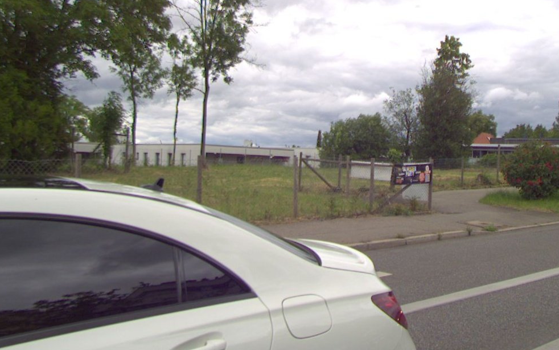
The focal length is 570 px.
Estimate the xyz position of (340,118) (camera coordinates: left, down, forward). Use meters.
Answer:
(-6.27, -5.54, 56.85)

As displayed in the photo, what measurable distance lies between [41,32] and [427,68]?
44.5 metres

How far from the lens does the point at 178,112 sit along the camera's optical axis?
41.2 meters

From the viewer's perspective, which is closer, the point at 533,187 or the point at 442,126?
the point at 533,187

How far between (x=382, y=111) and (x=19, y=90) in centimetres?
3924

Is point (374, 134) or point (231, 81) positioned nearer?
point (231, 81)

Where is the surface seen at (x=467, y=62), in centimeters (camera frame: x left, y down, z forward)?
(-2171, -1246, 6338)

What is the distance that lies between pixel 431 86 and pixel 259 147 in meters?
20.2

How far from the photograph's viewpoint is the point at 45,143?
78.6ft

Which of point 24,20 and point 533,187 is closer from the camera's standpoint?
point 533,187

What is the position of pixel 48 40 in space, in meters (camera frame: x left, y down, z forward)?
(10.11, -5.69, 25.53)

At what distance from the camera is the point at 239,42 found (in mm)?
32285

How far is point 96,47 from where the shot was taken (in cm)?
2948

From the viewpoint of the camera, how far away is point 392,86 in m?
59.1

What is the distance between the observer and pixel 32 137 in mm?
24026

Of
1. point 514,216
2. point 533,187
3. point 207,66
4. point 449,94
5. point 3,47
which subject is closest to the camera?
point 514,216

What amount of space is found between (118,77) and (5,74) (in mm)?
16089

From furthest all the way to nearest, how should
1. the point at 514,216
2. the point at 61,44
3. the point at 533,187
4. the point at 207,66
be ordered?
the point at 207,66, the point at 61,44, the point at 533,187, the point at 514,216

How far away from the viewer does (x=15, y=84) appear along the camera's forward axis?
76.3ft

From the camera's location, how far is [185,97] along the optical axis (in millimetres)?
41702

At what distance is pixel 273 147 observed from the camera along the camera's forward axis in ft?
217

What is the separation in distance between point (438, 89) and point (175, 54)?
28.8 meters

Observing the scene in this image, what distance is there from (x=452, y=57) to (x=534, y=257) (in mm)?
60321
